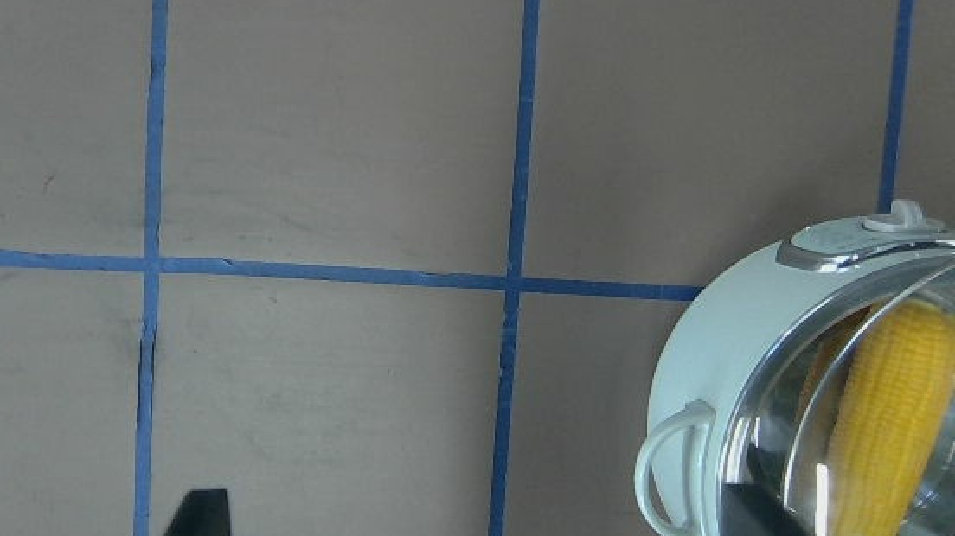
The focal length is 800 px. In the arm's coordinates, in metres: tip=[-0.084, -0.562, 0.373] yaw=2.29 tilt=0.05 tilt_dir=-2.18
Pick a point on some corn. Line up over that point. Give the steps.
Corn: at (898, 386)
Spot straight below the gripper: (432, 273)
Gap right in the image ≈ 0.254 m
Gap up in the image ≈ -0.054 m
Image right, in the arm's axes = (cos(yaw), sin(yaw)) = (cos(2.29), sin(2.29)) = (-0.659, 0.752)
Image up, in the arm's axes = (-sin(yaw), cos(yaw)) = (-0.752, -0.659)
Move = gap right · image right + gap up · image up = 0.254 · (-0.659, 0.752) + (-0.054) · (-0.752, -0.659) = (-0.127, 0.227) m
Goal = tip + move = (-0.084, -0.562) + (-0.127, 0.227) = (-0.211, -0.335) m
Distance to move = √((-0.127)² + 0.227²) = 0.260 m
Lined up to begin with (within 0.02 m)? 0.260 ≥ 0.02, so no
